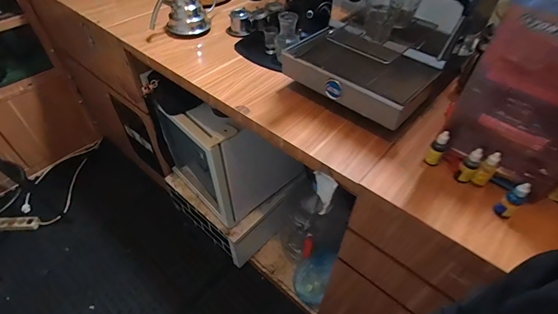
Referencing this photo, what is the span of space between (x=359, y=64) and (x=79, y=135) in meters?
2.01

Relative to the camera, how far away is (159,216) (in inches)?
66.55

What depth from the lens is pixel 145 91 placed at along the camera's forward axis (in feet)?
3.69

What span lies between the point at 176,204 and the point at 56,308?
67.3 cm

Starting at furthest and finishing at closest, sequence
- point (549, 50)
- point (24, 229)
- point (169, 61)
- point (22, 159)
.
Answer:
point (22, 159)
point (24, 229)
point (169, 61)
point (549, 50)

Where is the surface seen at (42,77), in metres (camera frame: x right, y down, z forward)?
(-1.335, -0.451, 1.794)

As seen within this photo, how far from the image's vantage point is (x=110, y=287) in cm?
149.0

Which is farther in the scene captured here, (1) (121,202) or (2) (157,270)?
(1) (121,202)

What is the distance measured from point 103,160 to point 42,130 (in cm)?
36.1

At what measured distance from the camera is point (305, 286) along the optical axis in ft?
4.23

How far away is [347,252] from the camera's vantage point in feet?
2.76

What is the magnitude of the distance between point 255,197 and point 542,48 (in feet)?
3.71

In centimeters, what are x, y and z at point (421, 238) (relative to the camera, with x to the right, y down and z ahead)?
(27.4, 15.6, 60.9)

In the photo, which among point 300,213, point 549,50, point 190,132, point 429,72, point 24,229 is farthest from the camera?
point 24,229

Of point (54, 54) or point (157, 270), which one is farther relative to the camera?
point (54, 54)

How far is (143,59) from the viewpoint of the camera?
1014mm

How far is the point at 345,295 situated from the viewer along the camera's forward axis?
0.96m

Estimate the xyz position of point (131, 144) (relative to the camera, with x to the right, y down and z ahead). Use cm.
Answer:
(-80.6, -6.6, 173.3)

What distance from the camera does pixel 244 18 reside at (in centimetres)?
105.0

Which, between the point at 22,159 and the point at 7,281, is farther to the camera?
the point at 22,159

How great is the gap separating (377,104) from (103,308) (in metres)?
1.48

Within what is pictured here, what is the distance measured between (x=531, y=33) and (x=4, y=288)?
2090mm

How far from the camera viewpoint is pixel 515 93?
0.53m
